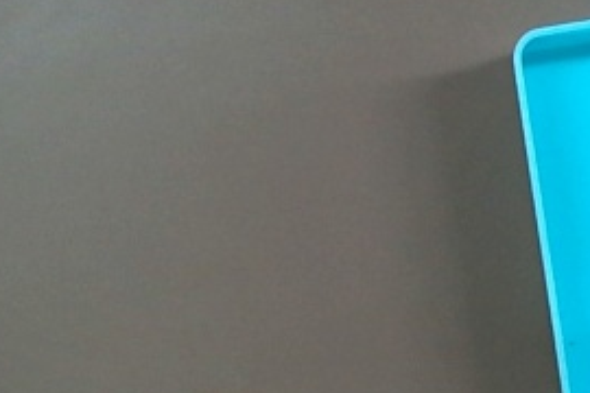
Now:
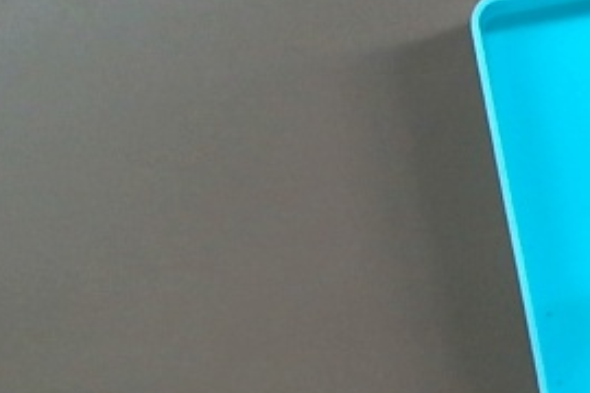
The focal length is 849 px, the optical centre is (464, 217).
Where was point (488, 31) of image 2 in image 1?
[528, 66]
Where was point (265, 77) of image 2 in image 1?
[306, 103]
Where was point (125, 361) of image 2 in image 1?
[154, 376]
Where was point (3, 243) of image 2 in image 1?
[41, 255]
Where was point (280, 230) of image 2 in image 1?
[314, 252]
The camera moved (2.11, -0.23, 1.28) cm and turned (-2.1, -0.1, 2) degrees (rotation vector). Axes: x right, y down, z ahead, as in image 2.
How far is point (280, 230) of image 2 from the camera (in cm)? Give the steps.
In image 1: (314, 252)
Lens distortion: small
With the camera's turn undone = (314, 252) rotated by (2.1, 0.1, -2) degrees = (316, 226)
Shift in x = 316 - 280 = 36 px
Pixels from centre = 316 - 464 = -148 px
Depth = (focal length * move right - pixels from centre * move ahead) / shift = (849 * 2.11 - (-148) * 1.28) / 36 = (1791.39 - (-189.44)) / 36 = 1980.83 / 36 = 55.0 cm
